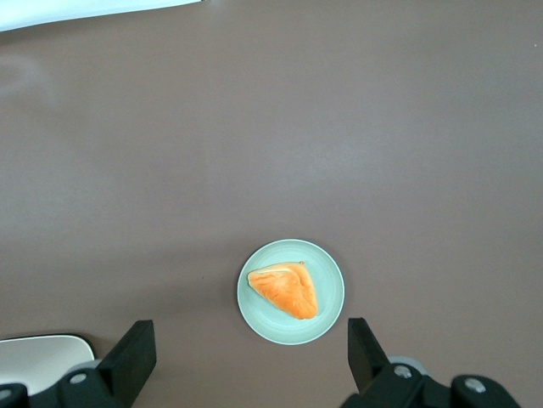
the depth at the triangular pastry at (285, 289) (centimeters)?
Answer:
Close to 59.4 cm.
The spot at (52, 211) — depth (centimeters)?
Answer:
Roughly 62.9 cm.
distance from camera to the spot at (226, 18) (centimeters)?
Answer:
Roughly 62.5 cm from the viewpoint.
Find the depth of the spot at (57, 273). In centimeters, please.
Answer:
Around 63.2 cm.
Quick one: depth of the spot at (229, 169) (centimeters)?
Answer:
I'd estimate 63.0 cm.
Report the depth value at the spot at (414, 303). In centimeters, please.
Answer:
Roughly 63.8 cm.
Can you tell how far the spot at (1, 232) is from the camera (centimeters)?
Answer:
It's 63.0 cm away.
Camera-to-spot at (272, 253) range (centimeters)?
Answer:
About 62.6 cm from the camera.
